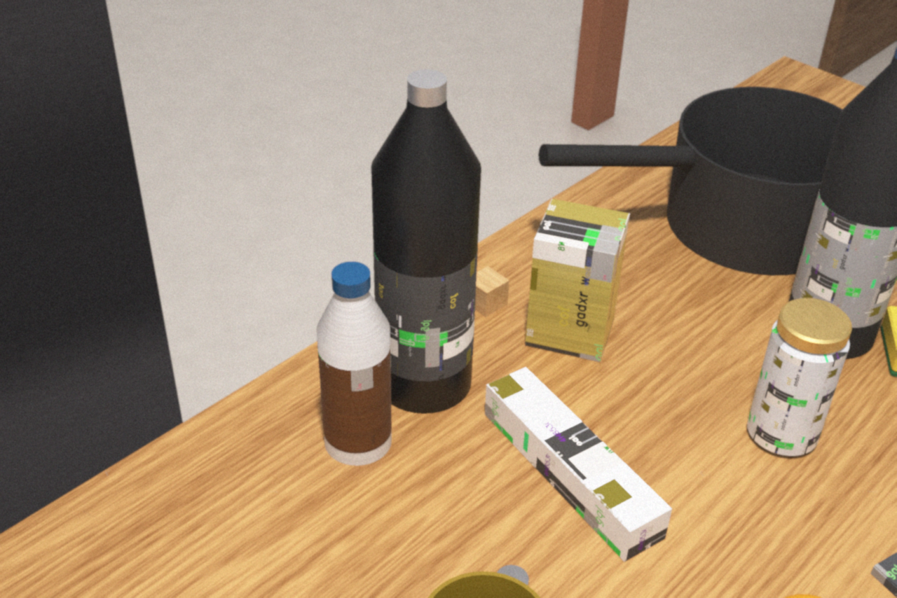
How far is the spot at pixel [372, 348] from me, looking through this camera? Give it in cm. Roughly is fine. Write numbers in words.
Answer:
eighty-eight centimetres
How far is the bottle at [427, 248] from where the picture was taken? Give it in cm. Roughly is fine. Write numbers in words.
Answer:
eighty-nine centimetres
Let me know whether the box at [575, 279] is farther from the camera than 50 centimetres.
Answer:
yes
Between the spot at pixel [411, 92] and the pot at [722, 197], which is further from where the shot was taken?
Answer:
the pot at [722, 197]
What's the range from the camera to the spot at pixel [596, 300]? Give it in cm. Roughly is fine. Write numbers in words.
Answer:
one hundred two centimetres
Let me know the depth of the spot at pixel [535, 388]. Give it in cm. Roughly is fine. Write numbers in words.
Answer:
ninety-eight centimetres
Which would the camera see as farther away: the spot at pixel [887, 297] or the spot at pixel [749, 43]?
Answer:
the spot at pixel [749, 43]
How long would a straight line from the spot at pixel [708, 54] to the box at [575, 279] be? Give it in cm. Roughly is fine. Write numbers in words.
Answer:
two hundred forty-one centimetres
